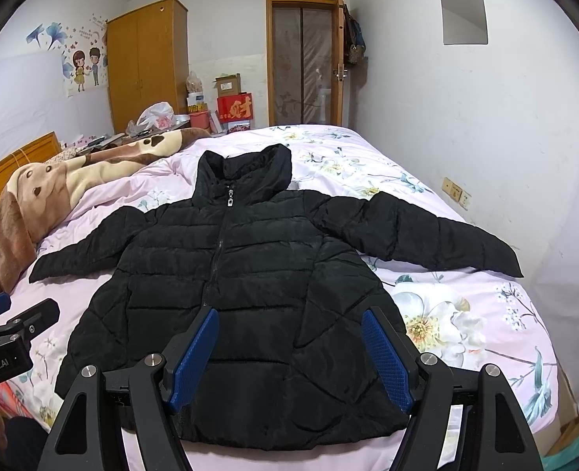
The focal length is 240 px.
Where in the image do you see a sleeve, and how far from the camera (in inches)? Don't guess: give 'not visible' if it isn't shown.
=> x=420, y=236, 14.9 inches
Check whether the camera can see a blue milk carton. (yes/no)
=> no
